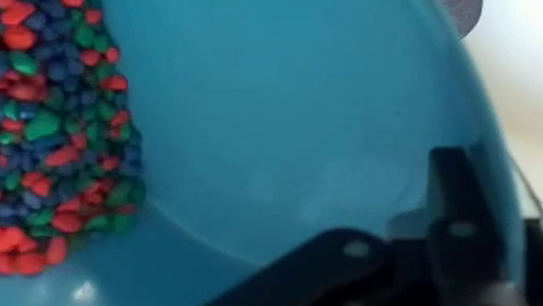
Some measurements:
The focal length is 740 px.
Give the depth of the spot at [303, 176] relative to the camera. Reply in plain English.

The range from the camera to the spot at [303, 176] is 0.213m.

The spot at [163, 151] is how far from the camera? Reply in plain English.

The spot at [163, 151] sits 0.236m from the camera.

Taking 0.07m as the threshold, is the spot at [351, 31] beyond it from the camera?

yes

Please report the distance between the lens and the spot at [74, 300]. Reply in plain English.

From the look of it, the spot at [74, 300] is 0.230m from the camera.

